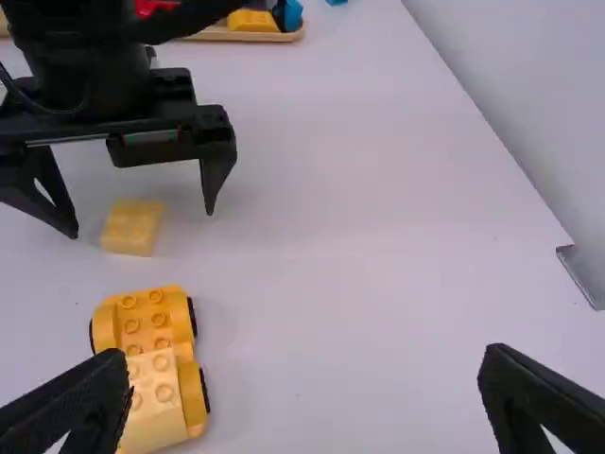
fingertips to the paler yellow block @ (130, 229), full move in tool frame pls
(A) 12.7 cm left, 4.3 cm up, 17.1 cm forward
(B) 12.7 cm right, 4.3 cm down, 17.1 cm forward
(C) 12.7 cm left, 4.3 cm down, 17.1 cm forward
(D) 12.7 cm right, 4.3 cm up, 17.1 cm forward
(C) 12.7 cm left, 4.3 cm down, 17.1 cm forward
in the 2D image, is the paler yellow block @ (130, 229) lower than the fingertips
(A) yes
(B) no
(B) no
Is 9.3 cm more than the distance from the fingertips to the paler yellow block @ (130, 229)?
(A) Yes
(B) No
(B) No
